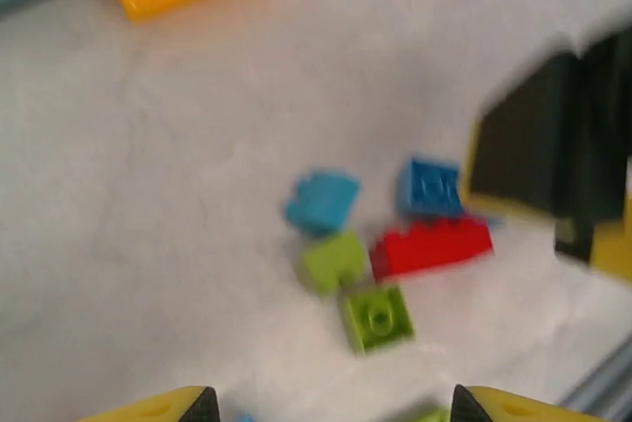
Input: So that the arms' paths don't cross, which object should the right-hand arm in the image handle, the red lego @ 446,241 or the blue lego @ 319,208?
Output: The red lego
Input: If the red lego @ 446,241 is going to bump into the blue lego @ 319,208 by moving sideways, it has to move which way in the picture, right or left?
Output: Left
